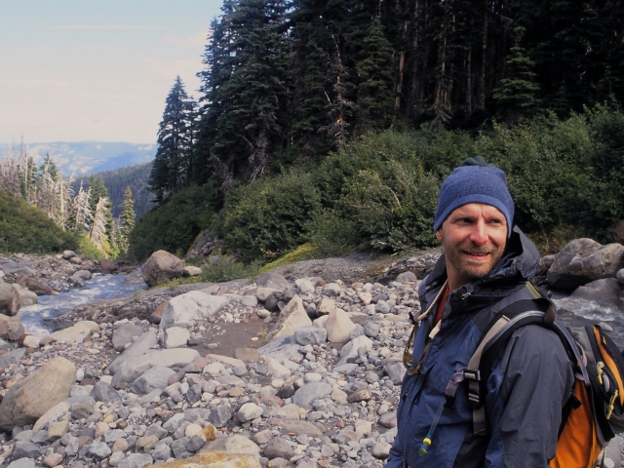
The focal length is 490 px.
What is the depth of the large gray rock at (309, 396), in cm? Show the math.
Opposite edges: (293, 403), (328, 383)
Physical size ≈ 40.8 cm
Apparent size = √((328 - 293)² + (403 - 383)²) = 40 px
Depth = focal length · physical size / apparent size = 490 · 40.8 / 40 = 499.8 cm
